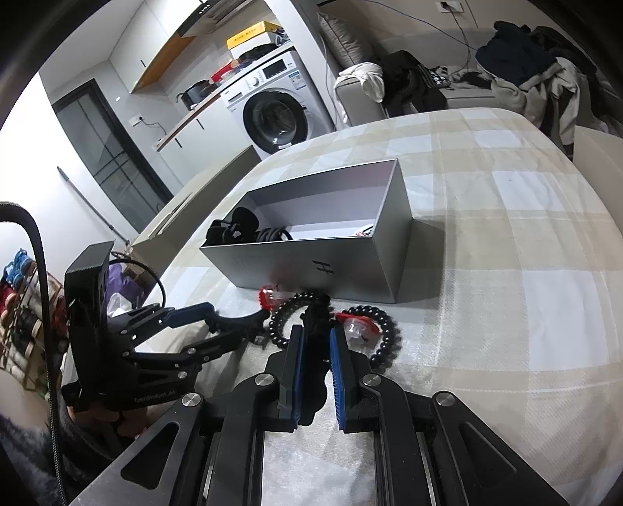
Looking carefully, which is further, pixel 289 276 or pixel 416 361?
pixel 289 276

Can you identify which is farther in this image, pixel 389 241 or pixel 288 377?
pixel 389 241

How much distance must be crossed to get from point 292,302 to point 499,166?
286 mm

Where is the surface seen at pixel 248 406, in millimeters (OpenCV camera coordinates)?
(-21, 40, 61)

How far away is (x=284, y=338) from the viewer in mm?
183

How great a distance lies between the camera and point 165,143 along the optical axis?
177.2 cm

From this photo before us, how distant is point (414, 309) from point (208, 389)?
18.7 cm

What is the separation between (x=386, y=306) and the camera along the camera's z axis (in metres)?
0.17

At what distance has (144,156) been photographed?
173.9 cm

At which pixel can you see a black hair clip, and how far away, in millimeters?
(315,323), 120 millimeters

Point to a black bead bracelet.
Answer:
[386,331]

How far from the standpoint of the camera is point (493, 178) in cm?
20.1

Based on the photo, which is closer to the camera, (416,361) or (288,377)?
(288,377)

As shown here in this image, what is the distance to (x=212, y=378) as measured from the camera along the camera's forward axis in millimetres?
189

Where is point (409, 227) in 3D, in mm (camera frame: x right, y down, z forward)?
(81, -38, 201)

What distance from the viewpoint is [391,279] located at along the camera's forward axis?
0.16 meters

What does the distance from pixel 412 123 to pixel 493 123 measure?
169 millimetres

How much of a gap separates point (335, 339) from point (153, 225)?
77.9cm

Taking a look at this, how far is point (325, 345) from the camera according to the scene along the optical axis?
0.11 metres
